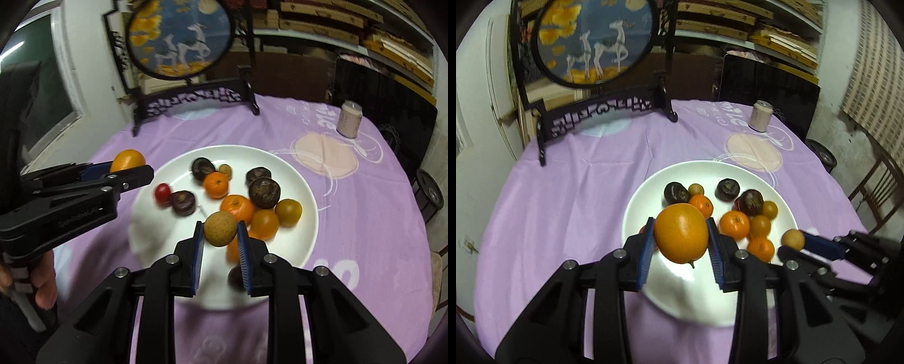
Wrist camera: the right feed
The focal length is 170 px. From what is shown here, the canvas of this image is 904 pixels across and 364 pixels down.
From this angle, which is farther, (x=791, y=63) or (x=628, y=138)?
(x=791, y=63)

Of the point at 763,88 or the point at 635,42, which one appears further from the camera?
the point at 763,88

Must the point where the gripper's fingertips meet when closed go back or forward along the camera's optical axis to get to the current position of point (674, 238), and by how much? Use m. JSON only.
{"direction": "back", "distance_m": 0.036}

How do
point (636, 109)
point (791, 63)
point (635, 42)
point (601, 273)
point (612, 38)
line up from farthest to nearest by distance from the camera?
point (791, 63) → point (636, 109) → point (635, 42) → point (612, 38) → point (601, 273)

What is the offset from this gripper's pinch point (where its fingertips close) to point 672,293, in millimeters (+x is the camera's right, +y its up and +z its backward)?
(-9, -98, -35)

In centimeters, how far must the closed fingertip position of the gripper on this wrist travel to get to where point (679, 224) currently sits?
3.4

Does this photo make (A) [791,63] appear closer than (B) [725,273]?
No

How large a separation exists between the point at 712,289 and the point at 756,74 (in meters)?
1.248

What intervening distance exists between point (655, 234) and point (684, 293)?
12.3 cm

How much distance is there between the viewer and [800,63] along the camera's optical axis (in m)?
0.937

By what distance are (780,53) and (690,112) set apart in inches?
44.48

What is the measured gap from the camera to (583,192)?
0.262 m

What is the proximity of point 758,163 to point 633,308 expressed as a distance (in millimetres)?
373

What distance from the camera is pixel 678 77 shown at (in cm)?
98.7

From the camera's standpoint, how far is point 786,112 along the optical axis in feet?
3.759

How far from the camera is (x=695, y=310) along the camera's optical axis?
0.150 meters

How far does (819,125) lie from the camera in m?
1.172

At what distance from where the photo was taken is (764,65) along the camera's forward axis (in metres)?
0.899

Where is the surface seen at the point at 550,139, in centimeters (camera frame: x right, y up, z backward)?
(-34.1, 10.2, -35.1)

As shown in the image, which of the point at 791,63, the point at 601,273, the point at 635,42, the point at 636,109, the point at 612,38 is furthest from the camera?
the point at 791,63

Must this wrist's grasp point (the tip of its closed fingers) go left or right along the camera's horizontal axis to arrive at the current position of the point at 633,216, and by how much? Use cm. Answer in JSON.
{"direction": "left", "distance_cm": 6.1}

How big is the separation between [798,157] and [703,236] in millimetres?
455

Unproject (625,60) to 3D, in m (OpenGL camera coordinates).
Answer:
(-0.134, 0.290, -0.339)

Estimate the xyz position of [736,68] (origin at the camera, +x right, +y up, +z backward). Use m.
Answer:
(0.368, 0.715, -0.916)

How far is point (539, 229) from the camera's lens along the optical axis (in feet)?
0.664

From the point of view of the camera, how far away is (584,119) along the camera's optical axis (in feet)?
1.263

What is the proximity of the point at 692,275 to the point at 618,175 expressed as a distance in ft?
0.713
